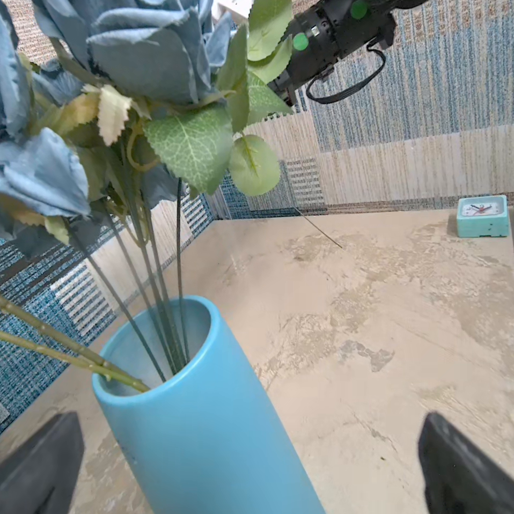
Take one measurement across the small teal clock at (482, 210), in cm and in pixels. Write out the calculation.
Real size ≈ 6.0 cm
Edges: (482, 196), (483, 236)
Size in pixels = √((483 - 482)² + (236 - 196)²) = 40 px
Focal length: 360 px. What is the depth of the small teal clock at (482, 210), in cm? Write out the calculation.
Depth = focal length × real size / size in pixels = 360 × 6.0 / 40 = 54.0 cm
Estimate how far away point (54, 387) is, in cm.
54.5
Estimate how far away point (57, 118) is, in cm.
15.0
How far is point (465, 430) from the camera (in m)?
0.31
